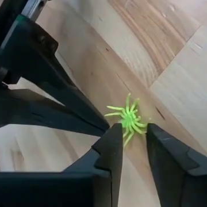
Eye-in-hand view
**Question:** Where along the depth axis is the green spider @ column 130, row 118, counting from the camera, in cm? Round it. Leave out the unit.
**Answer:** 12

